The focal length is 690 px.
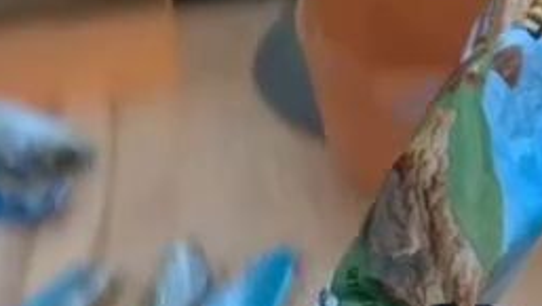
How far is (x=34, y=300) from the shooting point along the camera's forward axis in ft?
1.366

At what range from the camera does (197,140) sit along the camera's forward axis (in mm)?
568

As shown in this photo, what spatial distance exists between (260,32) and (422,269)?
0.615 m

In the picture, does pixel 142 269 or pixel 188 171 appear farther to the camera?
pixel 188 171

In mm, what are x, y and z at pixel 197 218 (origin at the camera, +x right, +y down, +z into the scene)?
(-50, 46, 490)

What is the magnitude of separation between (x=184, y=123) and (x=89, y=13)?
8.99 inches

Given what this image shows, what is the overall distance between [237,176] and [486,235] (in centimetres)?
41.9

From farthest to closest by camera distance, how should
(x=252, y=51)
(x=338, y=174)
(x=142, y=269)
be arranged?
(x=252, y=51)
(x=338, y=174)
(x=142, y=269)

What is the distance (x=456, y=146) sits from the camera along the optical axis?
0.381 ft

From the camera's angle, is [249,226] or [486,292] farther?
[249,226]

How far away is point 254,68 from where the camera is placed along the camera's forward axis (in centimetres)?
65.2

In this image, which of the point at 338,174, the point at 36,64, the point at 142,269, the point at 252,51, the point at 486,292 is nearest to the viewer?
the point at 486,292

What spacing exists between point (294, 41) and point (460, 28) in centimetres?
18.1

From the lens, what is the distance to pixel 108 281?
1.447 ft

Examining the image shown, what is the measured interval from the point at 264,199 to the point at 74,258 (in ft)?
0.430

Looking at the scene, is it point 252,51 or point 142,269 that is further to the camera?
point 252,51

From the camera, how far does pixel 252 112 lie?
0.595m

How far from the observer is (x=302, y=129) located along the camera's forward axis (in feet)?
1.855

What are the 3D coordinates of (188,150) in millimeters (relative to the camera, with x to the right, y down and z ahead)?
(-62, 0, 558)

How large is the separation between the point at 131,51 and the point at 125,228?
0.192m

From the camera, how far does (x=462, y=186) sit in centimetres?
11.3

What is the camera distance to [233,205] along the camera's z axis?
497 millimetres

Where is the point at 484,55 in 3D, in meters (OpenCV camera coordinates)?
(0.039, -0.018, 0.122)
